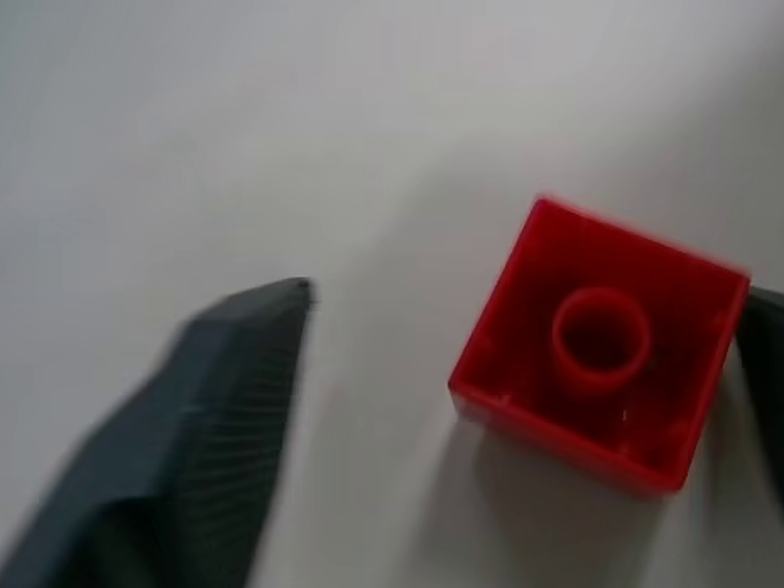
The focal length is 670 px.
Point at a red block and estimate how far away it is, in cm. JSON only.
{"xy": [598, 347], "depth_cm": 10.1}
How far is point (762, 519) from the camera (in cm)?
9.3
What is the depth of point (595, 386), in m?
0.091
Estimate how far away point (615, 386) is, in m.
0.093
